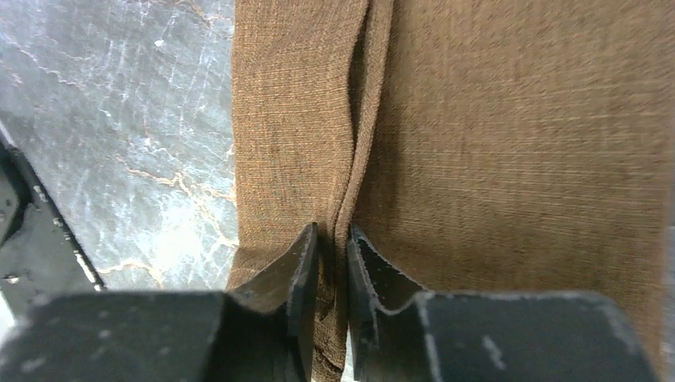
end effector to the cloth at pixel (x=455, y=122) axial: 2.3 centimeters
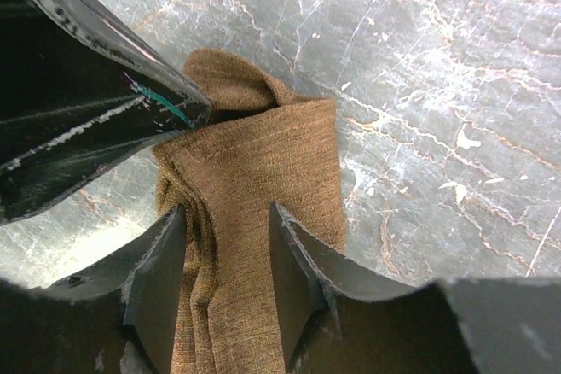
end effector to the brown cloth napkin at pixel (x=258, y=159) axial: 1.9 centimeters
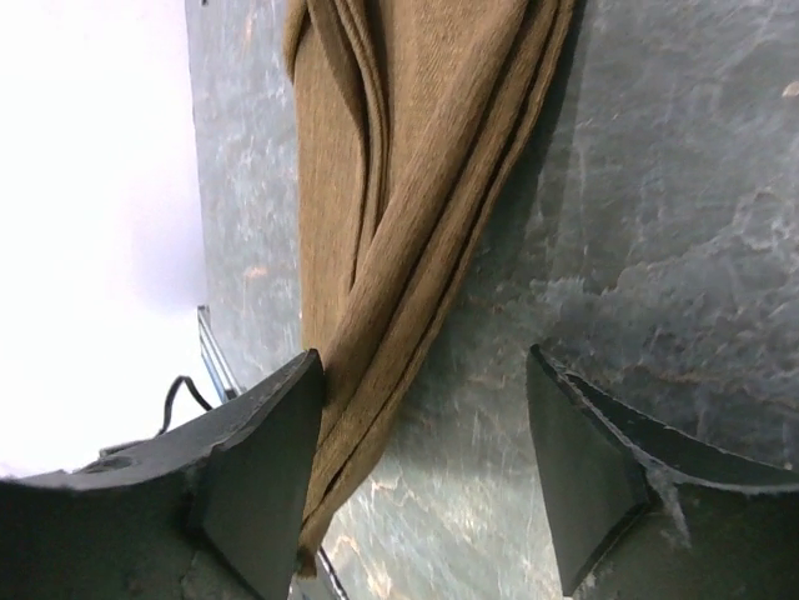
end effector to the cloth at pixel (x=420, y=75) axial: 7.7 centimeters
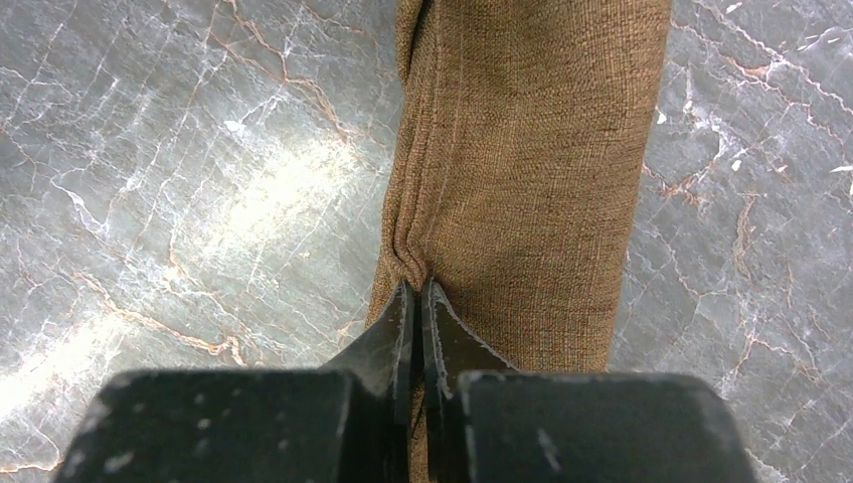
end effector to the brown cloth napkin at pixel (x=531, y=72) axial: 4.4 centimeters
